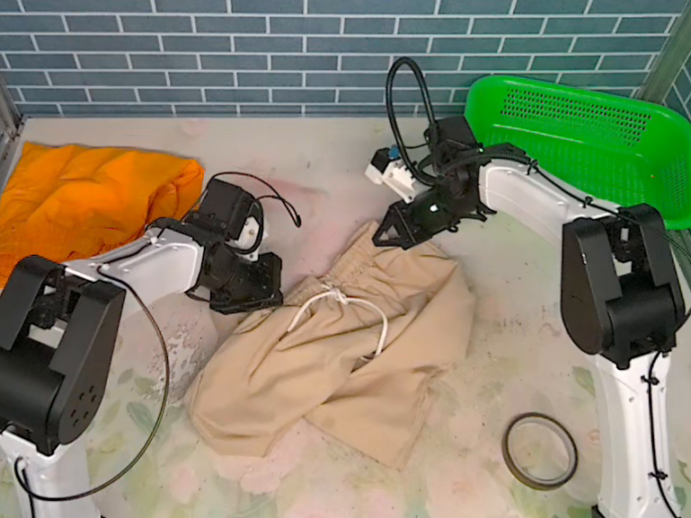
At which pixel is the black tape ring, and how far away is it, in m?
(510, 469), 0.837 m
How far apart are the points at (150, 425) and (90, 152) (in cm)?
49.3
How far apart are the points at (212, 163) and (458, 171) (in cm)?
50.4
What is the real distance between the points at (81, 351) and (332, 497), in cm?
46.2
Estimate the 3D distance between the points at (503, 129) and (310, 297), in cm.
52.9
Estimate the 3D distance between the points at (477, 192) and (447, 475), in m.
0.365
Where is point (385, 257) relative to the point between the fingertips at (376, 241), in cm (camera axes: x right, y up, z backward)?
1.3, -2.3, 1.8
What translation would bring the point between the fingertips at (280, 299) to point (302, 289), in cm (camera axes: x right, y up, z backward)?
3.2, 1.5, 0.1
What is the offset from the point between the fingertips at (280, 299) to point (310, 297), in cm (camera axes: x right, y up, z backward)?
4.3, 0.8, 2.8
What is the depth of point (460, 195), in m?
0.852
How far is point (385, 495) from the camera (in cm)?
82.8
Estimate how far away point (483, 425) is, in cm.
87.9
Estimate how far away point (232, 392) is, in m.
0.849
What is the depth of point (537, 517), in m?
0.807
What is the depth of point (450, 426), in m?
0.875
